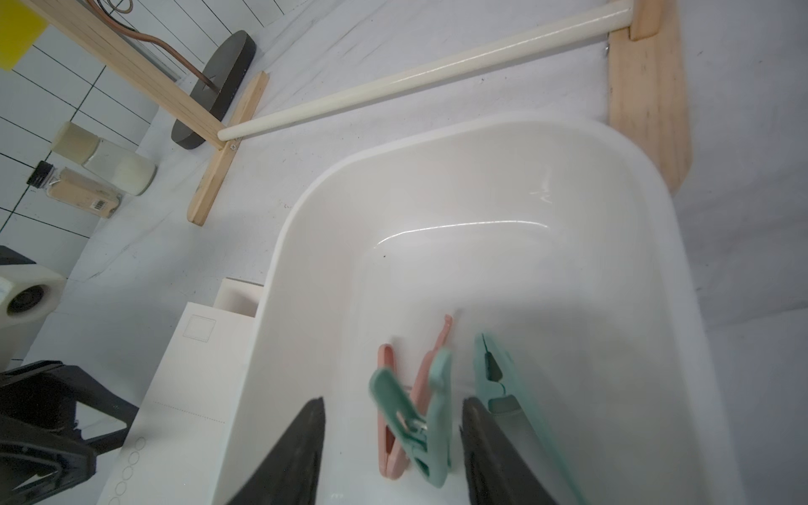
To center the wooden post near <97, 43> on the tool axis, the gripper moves 0.28 metres to the left and 0.13 metres up.
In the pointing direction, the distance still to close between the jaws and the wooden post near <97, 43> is 0.25 metres.
